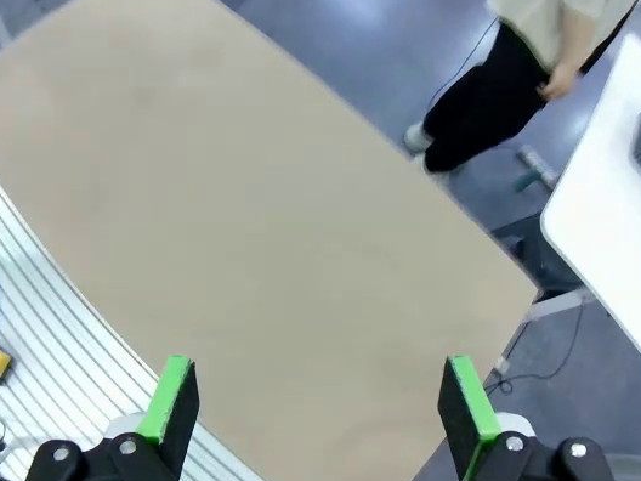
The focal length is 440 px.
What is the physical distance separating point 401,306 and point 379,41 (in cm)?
181.5

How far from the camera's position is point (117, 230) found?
2.229ft

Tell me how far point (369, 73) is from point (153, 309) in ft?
5.73

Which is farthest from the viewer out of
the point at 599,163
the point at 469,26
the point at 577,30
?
the point at 469,26

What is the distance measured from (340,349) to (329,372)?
1.65 inches

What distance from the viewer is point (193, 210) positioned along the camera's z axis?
71.9 centimetres

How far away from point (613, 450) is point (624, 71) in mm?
1758

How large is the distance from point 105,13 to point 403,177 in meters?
0.75

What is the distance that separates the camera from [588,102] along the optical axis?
243.2 cm

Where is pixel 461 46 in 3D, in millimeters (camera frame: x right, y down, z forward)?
(817, -1112, 2275)

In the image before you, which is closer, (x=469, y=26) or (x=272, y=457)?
(x=272, y=457)

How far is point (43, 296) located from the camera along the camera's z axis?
74.2cm

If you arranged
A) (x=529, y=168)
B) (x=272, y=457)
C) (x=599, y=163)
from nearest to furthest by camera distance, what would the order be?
1. (x=272, y=457)
2. (x=599, y=163)
3. (x=529, y=168)

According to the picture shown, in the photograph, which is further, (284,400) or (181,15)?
(181,15)

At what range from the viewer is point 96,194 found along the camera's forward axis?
68.9 centimetres

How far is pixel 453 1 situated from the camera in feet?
7.94

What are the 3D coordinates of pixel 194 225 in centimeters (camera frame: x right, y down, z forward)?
(-20.9, -2.6, 71.2)

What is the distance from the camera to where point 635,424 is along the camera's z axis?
175.5 centimetres

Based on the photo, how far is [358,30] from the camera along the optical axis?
213.4 centimetres

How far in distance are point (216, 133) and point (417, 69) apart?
166.6 centimetres

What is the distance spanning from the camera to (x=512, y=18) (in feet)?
3.32

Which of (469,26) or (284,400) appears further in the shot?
(469,26)

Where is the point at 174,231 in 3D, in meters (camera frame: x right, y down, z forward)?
(-0.242, -0.016, 0.701)
